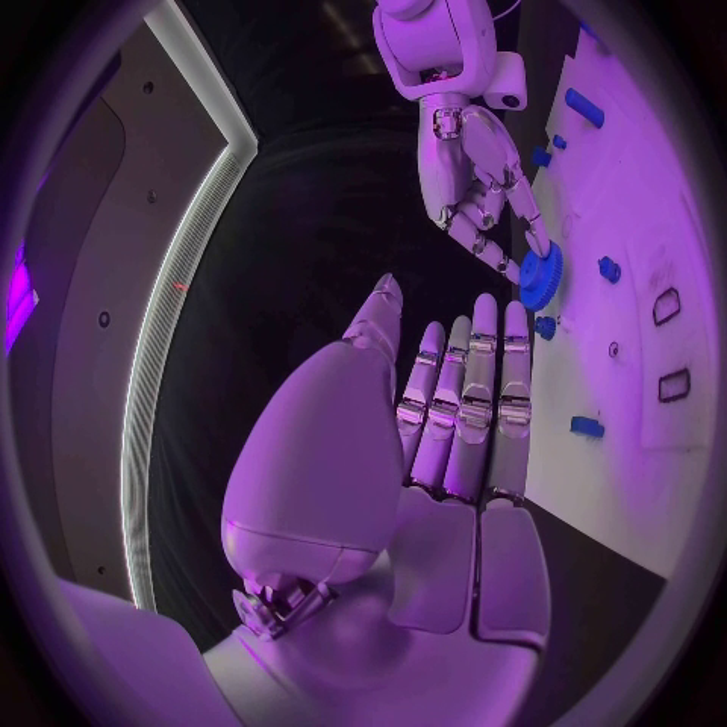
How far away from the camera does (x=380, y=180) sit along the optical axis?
0.699 metres

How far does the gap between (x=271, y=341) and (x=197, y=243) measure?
0.866 meters

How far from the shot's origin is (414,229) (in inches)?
24.04

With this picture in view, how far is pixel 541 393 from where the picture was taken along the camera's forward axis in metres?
0.196

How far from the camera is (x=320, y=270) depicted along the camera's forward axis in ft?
2.189

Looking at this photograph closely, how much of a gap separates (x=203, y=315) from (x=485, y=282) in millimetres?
1152

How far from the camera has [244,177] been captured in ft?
3.420

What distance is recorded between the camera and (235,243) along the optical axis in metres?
0.850

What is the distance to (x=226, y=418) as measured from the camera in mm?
637

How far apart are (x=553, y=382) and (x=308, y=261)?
73.6 centimetres

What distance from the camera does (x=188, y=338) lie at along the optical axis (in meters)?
0.789

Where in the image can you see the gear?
[541,276]

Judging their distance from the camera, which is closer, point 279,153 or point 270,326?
point 270,326

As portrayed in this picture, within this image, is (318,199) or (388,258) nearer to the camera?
(388,258)

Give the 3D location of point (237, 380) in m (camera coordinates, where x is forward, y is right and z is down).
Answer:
(0.659, -0.474, 0.050)

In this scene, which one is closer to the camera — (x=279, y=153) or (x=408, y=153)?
(x=408, y=153)

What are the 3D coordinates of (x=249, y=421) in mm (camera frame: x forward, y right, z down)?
(613, -397, 155)

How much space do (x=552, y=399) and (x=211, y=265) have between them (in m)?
1.337
